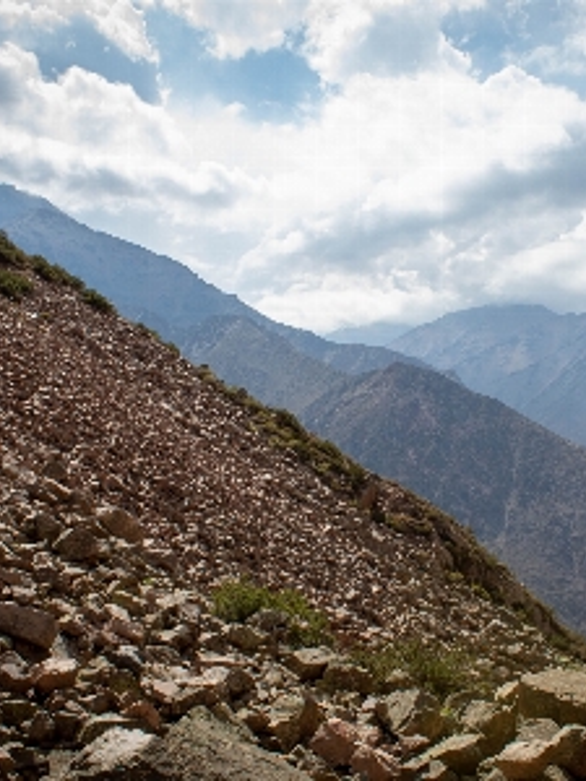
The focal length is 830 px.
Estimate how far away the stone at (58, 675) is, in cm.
623.2
